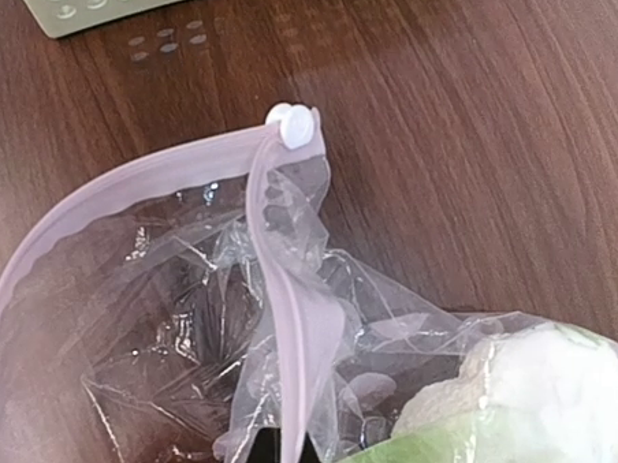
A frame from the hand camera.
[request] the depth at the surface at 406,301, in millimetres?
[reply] Looks like 203 mm.
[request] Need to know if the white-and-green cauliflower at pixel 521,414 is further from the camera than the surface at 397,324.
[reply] No.
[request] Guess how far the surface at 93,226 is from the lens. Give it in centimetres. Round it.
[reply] Close to 18 cm.
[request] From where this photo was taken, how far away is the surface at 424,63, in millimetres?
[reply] Depth: 229 mm.
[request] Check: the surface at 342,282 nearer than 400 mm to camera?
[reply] Yes.
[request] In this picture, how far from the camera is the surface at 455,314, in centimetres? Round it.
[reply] Around 21 cm.
